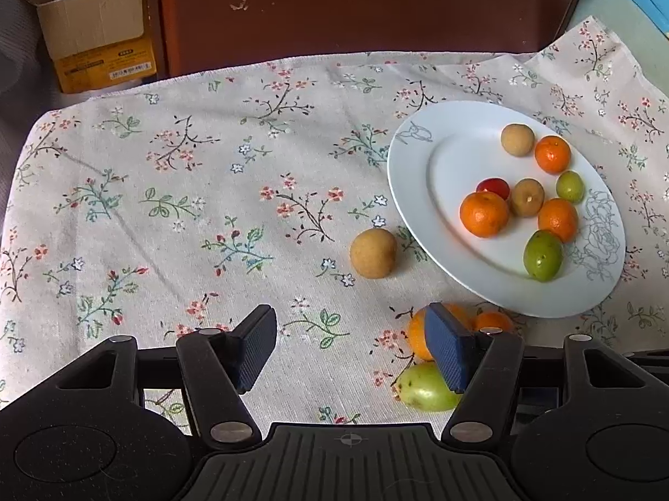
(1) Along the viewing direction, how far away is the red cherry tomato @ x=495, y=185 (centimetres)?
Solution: Depth: 27.9 cm.
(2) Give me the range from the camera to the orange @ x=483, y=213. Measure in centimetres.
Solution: 25.1 cm.
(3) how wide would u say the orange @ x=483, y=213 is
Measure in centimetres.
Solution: Close to 3.0 cm.
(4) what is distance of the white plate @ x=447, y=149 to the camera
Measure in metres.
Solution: 0.315 m or so.
